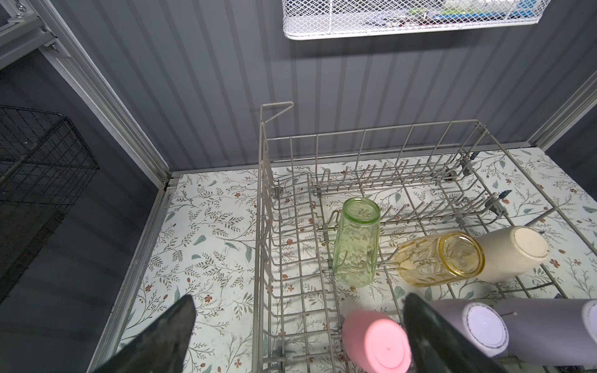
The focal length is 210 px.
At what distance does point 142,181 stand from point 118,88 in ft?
0.767

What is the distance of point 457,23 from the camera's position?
12.38 inches

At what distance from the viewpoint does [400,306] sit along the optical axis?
0.410 meters

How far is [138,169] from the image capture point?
58.7 centimetres

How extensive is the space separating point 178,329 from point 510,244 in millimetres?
455

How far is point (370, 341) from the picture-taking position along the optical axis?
262 millimetres

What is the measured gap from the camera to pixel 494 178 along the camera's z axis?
22.90 inches

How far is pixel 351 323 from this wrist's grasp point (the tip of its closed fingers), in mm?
283

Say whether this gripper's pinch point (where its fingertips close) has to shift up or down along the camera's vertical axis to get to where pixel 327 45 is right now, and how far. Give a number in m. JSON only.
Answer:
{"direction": "up", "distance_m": 0.330}

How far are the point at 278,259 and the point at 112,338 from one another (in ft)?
1.157

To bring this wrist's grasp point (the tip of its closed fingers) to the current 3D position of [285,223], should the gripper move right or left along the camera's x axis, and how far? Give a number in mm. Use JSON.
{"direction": "left", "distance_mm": 32}

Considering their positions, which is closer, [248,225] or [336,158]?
[248,225]

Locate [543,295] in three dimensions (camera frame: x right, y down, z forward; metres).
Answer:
(0.484, 0.200, 0.411)

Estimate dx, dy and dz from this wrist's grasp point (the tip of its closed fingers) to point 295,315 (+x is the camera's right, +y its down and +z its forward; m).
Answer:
(-0.005, 0.185, 0.315)

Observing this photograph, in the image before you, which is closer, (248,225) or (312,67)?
(312,67)

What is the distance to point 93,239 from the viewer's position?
443 mm

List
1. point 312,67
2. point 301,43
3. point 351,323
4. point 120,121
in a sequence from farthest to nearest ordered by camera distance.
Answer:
point 120,121 > point 312,67 > point 301,43 > point 351,323

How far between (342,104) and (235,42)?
0.922ft

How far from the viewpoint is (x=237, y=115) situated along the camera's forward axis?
21.57 inches

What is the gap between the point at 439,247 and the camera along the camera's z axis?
0.975ft

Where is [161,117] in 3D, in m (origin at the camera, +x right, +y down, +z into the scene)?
(-0.355, -0.168, 0.538)

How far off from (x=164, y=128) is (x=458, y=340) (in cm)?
67.6

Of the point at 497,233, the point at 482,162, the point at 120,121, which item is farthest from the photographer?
the point at 482,162

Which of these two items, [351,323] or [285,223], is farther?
[285,223]

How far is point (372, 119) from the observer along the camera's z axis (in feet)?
1.923

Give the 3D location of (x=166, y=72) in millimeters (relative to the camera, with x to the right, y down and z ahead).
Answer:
(-292, -235, 461)

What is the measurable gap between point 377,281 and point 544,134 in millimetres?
712
